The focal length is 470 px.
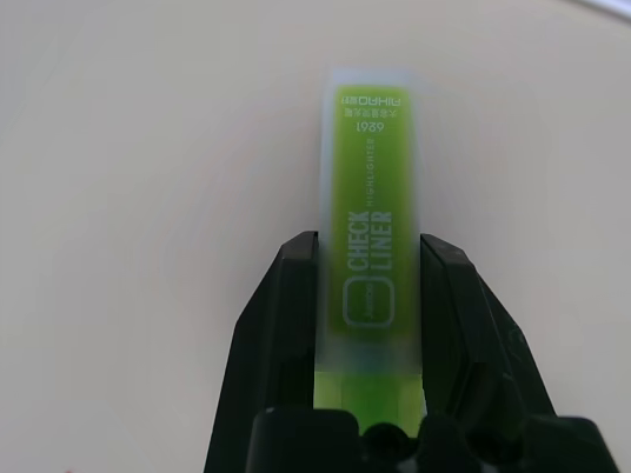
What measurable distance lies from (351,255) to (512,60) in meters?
0.093

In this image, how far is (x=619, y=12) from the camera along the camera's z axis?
13.9 centimetres

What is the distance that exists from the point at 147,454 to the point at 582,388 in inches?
5.57

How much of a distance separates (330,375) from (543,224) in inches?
3.36

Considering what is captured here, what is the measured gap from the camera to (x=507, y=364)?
75mm

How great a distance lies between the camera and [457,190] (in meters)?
0.147

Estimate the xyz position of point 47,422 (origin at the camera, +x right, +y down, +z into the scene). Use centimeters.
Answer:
(-9.8, 6.8, 17.4)

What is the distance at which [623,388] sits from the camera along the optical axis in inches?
5.07

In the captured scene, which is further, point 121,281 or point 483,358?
point 121,281

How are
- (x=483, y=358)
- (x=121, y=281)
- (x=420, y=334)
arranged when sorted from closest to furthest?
(x=483, y=358) → (x=420, y=334) → (x=121, y=281)

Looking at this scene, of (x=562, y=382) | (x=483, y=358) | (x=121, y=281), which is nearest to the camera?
(x=483, y=358)

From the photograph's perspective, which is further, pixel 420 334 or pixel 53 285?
pixel 53 285

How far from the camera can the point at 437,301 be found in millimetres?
93

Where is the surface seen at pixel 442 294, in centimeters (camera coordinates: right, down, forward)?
(2.5, 1.2, 9.1)

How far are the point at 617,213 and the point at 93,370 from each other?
0.183 metres

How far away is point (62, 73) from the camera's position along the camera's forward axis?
0.629 ft

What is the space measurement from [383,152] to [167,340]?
0.105 m

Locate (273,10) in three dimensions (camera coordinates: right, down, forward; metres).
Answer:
(-0.015, -0.083, 0.170)

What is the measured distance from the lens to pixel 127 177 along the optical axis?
17.8 centimetres

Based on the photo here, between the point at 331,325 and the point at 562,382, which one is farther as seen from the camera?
the point at 562,382

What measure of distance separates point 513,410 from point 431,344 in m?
0.026

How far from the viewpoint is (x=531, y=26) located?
14.6 centimetres

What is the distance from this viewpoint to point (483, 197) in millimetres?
145
